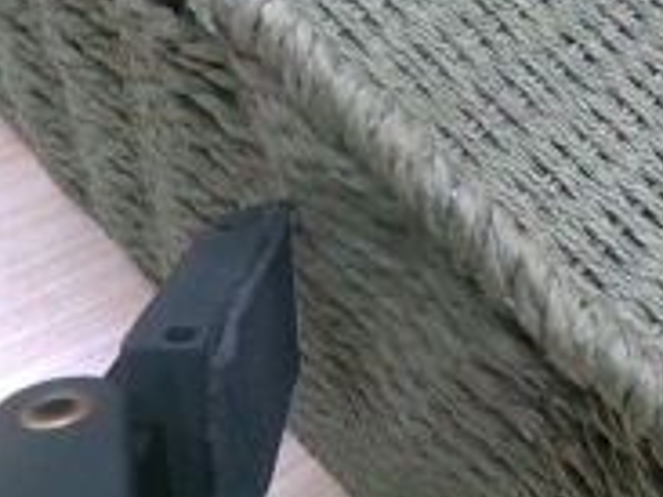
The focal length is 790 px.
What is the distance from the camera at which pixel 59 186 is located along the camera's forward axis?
196 millimetres

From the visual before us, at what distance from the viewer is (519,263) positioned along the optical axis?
0.07 metres

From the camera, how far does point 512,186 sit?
8.42 inches

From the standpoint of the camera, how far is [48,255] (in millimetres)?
191

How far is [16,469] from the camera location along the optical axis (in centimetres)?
6.1

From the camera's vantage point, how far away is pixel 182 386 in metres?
0.07

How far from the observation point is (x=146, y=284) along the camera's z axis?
0.19m

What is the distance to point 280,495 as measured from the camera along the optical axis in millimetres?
177

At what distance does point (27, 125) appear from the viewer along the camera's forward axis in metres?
0.19
